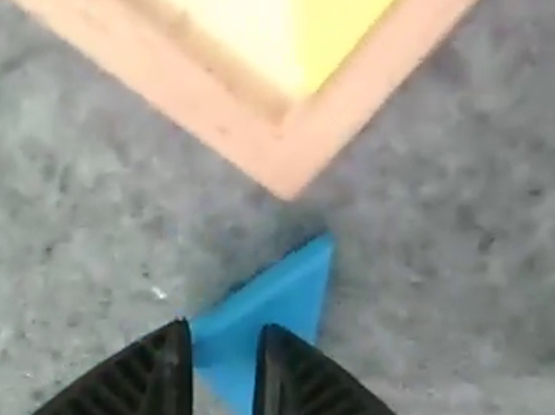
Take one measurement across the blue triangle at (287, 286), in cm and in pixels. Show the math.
True span ≈ 3.5 cm
Edge pixels: (210, 385), (330, 232)
Span in pixels = √((330 − 210)² + (385 − 232)²) = 194 px
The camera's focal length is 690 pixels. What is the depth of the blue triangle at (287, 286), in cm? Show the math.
Distance = focal length × true span ÷ span in pixels = 690 × 3.5 ÷ 194 = 12.4 cm
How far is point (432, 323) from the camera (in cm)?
13.0
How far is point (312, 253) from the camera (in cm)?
11.9
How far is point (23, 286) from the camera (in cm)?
12.9
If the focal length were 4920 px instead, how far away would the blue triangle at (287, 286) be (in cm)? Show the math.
Distance = focal length × true span ÷ span in pixels = 4920 × 3.5 ÷ 194 = 88.8 cm
